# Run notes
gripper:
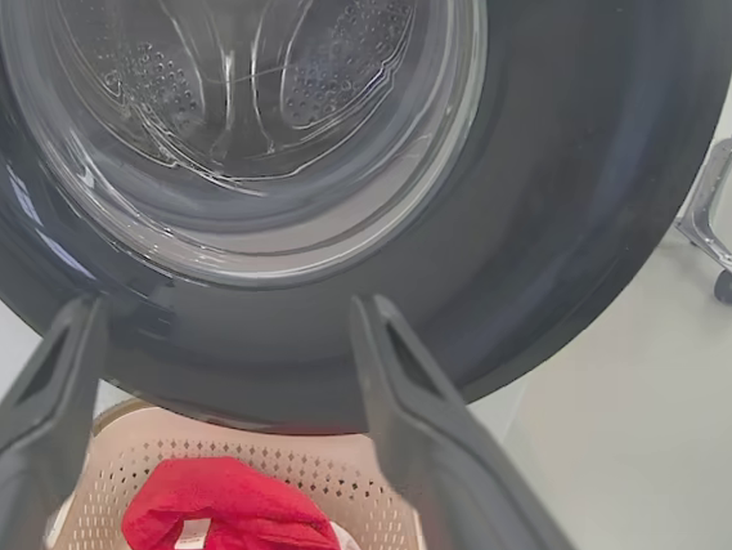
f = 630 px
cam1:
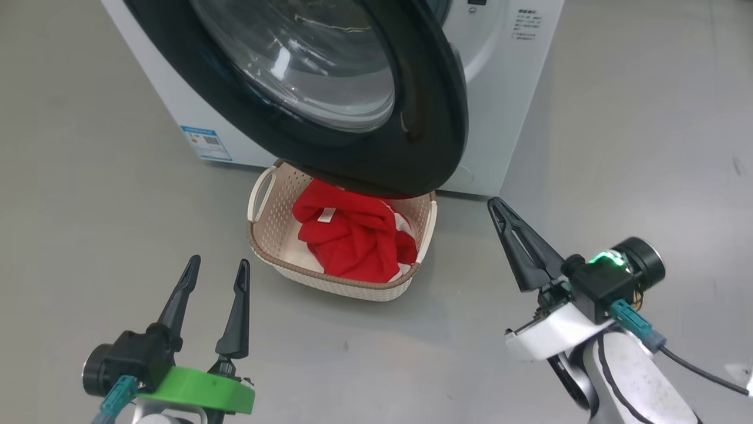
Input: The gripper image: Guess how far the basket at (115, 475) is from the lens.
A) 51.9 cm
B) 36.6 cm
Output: A
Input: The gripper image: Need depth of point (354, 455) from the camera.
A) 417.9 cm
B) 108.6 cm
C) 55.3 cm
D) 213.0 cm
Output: C
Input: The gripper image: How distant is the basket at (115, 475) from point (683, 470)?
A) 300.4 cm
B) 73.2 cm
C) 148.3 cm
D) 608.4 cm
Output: B
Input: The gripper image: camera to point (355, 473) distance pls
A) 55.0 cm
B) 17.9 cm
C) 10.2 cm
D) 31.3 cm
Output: A
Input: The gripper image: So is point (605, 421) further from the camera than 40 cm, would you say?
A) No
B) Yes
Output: B
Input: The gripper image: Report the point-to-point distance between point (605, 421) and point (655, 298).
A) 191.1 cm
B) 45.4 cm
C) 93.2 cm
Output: B
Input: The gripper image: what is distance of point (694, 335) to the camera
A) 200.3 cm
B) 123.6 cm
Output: B
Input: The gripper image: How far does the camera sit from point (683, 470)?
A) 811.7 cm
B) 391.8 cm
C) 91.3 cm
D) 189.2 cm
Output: C
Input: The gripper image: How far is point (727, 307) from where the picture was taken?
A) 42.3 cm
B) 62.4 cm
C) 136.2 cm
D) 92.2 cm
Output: C
